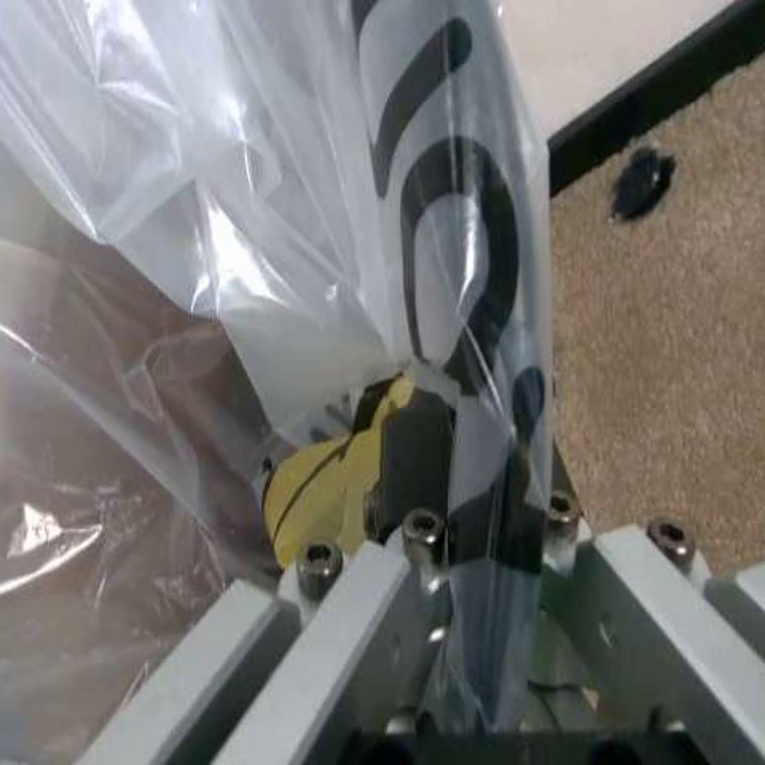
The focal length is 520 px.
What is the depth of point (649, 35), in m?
0.41
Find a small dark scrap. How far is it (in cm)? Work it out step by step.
Position in the image: (643, 184)
Opposite edges: (622, 175), (661, 197)
Size in the image = √((661 − 622)² + (197 − 175)²) = 45 px
Actual size ≈ 3.7 cm
Depth = focal length × actual size / size in the image = 520 × 3.7 / 45 = 42.8 cm
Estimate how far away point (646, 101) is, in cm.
44.6
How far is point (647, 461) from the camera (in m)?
0.39
